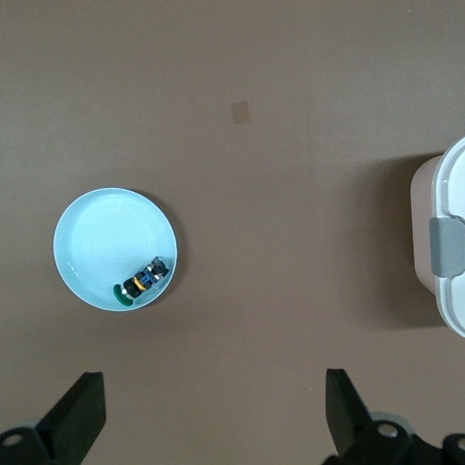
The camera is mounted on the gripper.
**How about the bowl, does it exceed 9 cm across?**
Yep.

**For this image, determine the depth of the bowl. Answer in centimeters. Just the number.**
56

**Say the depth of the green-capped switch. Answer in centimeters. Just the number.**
53

